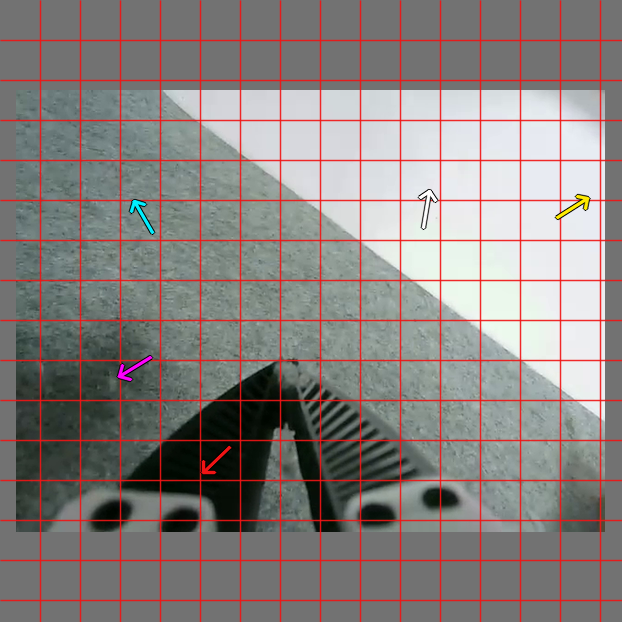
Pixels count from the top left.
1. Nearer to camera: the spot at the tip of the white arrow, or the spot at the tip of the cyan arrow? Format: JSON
{"estimate": "spot at the tip of the cyan arrow"}
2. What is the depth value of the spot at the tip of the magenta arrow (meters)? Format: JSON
{"estimate_m": 0.237}
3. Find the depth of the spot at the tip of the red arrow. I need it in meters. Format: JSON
{"estimate_m": 0.088}
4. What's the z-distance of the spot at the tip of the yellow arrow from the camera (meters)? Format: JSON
{"estimate_m": 0.369}
